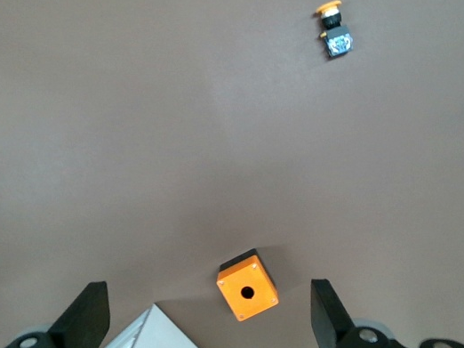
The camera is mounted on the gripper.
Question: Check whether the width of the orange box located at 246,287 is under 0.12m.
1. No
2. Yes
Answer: 2. Yes

